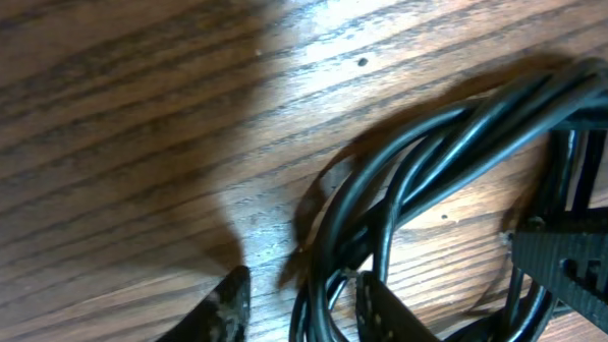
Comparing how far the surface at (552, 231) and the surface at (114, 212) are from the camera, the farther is the surface at (552, 231).
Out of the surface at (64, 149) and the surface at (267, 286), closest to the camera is the surface at (64, 149).
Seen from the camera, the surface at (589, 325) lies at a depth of 0.17 metres.
